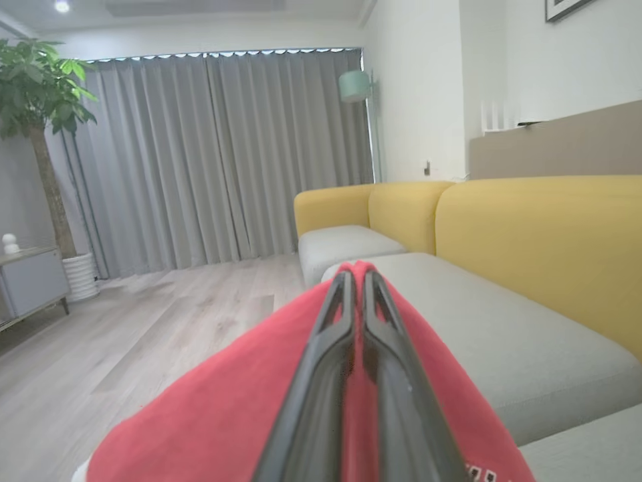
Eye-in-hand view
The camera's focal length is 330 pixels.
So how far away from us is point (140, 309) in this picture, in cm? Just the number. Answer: 232.7
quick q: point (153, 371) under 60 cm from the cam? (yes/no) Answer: no
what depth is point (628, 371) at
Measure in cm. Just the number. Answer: 56.0
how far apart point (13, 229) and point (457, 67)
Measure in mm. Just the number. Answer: 3141
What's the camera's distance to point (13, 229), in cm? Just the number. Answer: 247.6
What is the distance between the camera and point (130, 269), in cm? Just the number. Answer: 341.5
